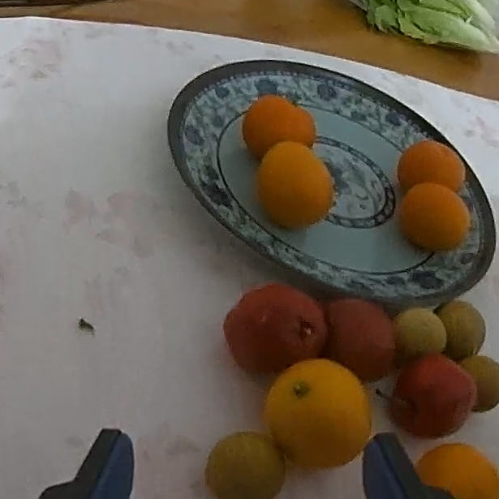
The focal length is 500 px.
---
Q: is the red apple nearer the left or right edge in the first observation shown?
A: right
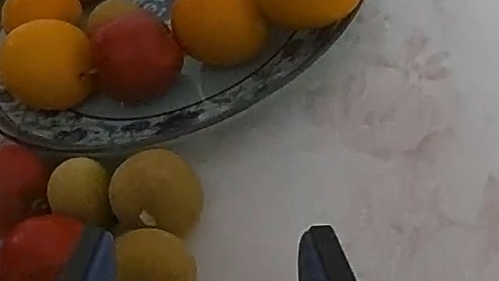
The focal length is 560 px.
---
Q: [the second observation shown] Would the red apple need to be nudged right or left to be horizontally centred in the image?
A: right
